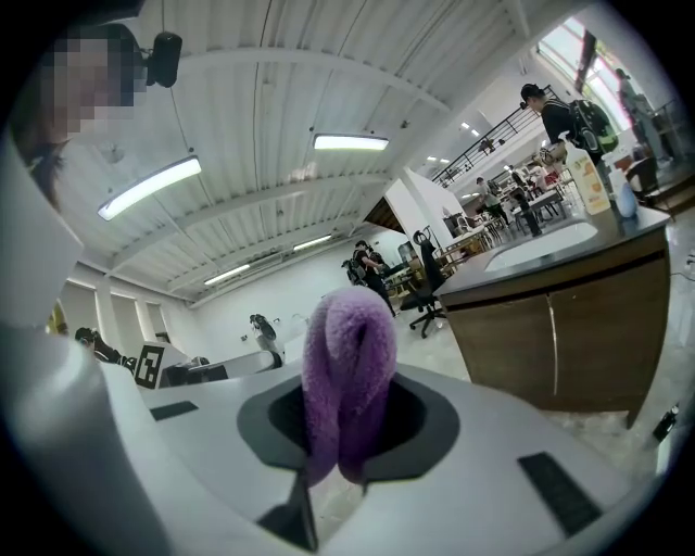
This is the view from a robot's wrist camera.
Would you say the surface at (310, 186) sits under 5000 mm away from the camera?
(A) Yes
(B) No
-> (A)
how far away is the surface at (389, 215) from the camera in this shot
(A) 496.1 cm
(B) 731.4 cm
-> (A)
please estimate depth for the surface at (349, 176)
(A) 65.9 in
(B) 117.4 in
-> (B)
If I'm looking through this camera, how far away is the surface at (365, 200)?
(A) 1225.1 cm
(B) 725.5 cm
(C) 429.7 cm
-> (C)
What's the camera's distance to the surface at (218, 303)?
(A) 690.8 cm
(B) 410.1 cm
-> (B)
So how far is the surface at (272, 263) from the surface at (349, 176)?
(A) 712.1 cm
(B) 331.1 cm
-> (B)
